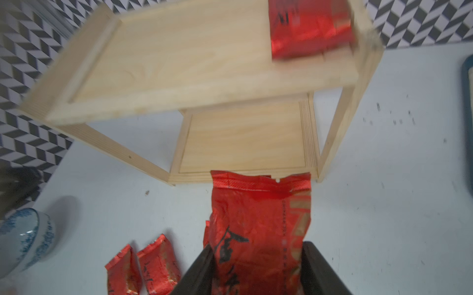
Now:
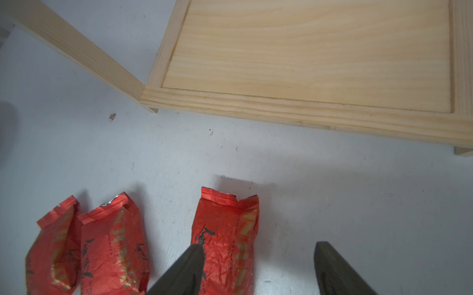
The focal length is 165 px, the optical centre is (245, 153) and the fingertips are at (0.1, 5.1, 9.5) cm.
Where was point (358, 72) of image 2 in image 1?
[269, 153]
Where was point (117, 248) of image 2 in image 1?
[164, 262]
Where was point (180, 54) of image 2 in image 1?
[187, 154]
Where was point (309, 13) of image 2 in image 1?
[246, 127]
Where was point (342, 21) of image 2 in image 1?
[260, 130]
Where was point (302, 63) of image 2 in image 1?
[246, 151]
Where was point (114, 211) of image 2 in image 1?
[157, 245]
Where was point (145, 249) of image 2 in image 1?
[176, 264]
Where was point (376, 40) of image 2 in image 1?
[274, 137]
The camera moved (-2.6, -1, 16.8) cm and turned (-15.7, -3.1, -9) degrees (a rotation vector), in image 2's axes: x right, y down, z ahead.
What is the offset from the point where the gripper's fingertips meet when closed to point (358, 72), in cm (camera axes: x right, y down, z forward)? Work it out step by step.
In image 1: (269, 153)
Lens distortion: small
With the camera's turn undone = (269, 153) rotated by (15.7, 3.1, 9) degrees = (283, 111)
Parallax in x = 283 - 358 = -75 px
Pixels from centre = 283 - 245 = 38 px
Depth = (focal length · move right - pixels from centre · move ahead) / parallax = (165 · (-2.6) - 38 · 16.8) / (-75) = (-429 - 638.4) / (-75) = -1067.4 / (-75) = 14.2 cm
Right of the camera ≈ 9.6 cm
Down from the camera ≈ -6.6 cm
From the fingertips = (right, down, depth) - fingertips = (9.6, -6.6, 14.2) - (0.1, 5.1, 9.5) = (9.5, -11.7, 4.7) cm
Between the fingers? no
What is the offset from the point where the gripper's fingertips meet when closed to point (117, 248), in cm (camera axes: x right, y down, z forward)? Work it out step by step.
In image 1: (164, 262)
Lens distortion: small
With the camera's turn undone = (164, 262) rotated by (15.7, 3.1, 9) degrees = (173, 193)
Parallax in x = 173 - 117 = 56 px
Pixels from centre = 173 - 245 = -72 px
Depth = (focal length · move right - pixels from centre · move ahead) / parallax = (165 · (-2.6) - (-72) · 16.8) / 56 = (-429 - (-1209.6)) / 56 = 780.6 / 56 = 13.9 cm
Right of the camera ≈ -10.9 cm
Down from the camera ≈ 7.5 cm
From the fingertips = (right, down, depth) - fingertips = (-10.9, 7.5, 13.9) - (0.1, 5.1, 9.5) = (-11.0, 2.4, 4.4) cm
Between the fingers? no
